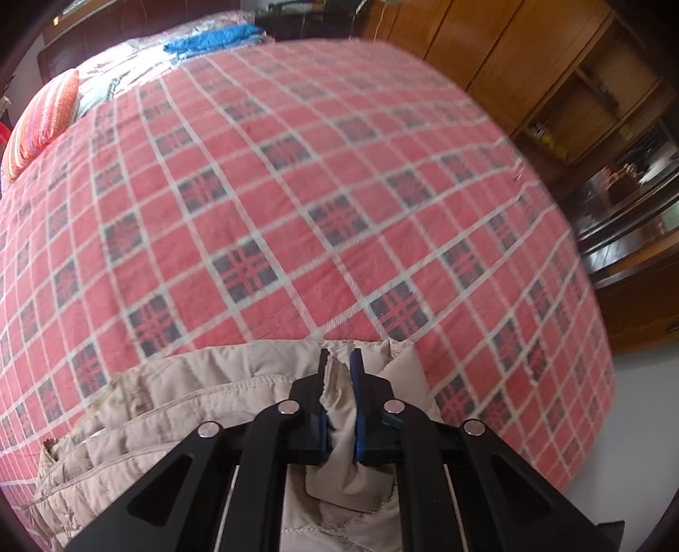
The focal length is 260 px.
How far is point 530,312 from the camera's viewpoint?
24.1 centimetres

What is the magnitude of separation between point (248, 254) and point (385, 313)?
121 mm

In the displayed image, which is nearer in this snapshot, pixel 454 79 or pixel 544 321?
pixel 544 321

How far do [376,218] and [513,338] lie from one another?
192mm

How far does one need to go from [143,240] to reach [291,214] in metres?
0.14

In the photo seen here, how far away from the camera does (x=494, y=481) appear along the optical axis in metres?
0.04

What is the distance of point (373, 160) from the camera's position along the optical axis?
25.8cm

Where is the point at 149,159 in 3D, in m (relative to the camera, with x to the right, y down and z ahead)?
(-0.209, -0.131, 0.210)

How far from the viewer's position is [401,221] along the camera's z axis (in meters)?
0.24

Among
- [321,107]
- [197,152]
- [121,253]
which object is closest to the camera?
[121,253]

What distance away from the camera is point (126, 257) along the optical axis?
0.582 feet

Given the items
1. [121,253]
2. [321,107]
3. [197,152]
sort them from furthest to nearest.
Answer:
[321,107] > [197,152] > [121,253]

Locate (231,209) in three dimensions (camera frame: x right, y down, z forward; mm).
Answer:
(-94, -59, 208)

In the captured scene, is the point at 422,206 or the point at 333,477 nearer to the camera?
the point at 333,477

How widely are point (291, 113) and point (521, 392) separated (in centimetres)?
41.2

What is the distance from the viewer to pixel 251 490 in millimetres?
39

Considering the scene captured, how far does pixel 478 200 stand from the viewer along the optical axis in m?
0.27

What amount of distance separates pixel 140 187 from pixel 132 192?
0.037 feet

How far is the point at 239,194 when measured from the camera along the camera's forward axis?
0.21 metres

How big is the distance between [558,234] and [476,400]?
301 millimetres

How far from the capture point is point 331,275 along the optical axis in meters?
0.21

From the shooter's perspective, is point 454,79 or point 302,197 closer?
point 302,197

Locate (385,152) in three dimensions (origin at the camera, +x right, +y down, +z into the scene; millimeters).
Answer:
(51, -139, 266)
